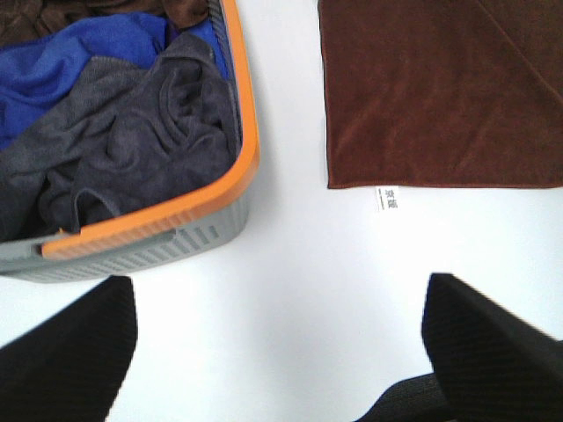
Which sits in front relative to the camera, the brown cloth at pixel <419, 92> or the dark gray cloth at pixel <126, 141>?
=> the dark gray cloth
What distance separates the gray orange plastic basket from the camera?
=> ~31.6 cm
